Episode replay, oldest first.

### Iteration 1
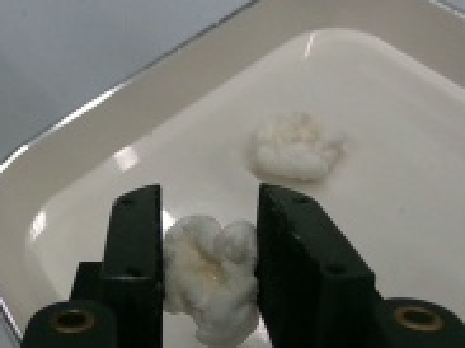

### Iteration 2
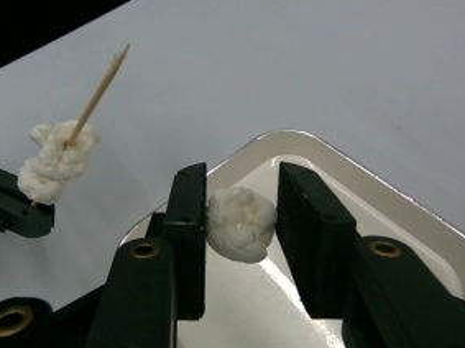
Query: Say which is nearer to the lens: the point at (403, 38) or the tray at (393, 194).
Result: the tray at (393, 194)
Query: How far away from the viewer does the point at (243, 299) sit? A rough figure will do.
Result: about 190mm
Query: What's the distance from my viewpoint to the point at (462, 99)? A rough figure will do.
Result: about 248mm
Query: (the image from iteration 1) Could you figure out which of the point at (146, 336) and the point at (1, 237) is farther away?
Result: the point at (1, 237)
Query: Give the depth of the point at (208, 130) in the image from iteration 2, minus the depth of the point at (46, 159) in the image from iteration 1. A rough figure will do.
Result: 123mm
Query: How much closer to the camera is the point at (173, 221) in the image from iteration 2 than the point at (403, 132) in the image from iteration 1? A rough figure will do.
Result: 90mm
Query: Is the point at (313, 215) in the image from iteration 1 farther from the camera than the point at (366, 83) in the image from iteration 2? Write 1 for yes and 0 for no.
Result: 0
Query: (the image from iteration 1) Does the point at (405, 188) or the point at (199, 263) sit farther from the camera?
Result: the point at (405, 188)
